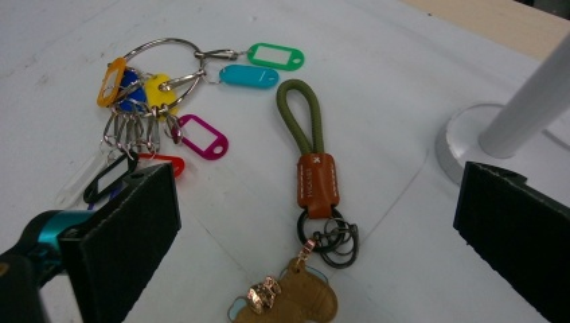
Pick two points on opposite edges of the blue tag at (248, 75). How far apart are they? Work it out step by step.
Real span ≈ 4.6 cm
Edges: (221, 72), (277, 79)
Span in the image = √((277 - 221)² + (79 - 72)²) = 56 px
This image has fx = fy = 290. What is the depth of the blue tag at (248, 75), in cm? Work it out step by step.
Depth = focal length · real span / span in the image = 290 · 4.6 / 56 = 23.8 cm
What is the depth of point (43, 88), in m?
0.257
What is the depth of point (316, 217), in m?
0.169
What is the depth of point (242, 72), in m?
0.228
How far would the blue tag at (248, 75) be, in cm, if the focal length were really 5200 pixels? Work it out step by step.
Depth = focal length · real span / span in the image = 5200 · 4.6 / 56 = 427.1 cm
